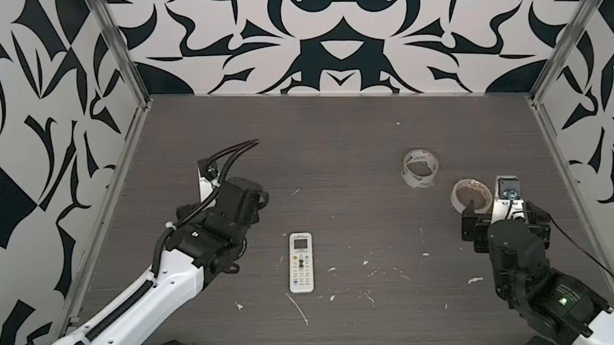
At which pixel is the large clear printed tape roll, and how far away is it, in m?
(414, 181), 1.008 m
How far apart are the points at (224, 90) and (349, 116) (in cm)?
38.4
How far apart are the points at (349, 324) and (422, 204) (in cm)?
33.4
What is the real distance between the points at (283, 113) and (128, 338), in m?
0.85
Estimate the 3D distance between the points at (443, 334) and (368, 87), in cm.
70.8
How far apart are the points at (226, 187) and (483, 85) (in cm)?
92.4
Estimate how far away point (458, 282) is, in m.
0.89
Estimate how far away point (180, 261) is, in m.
0.55
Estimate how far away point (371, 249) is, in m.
0.93
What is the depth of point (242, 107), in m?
1.24
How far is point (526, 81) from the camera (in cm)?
125.0
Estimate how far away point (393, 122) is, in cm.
117.3
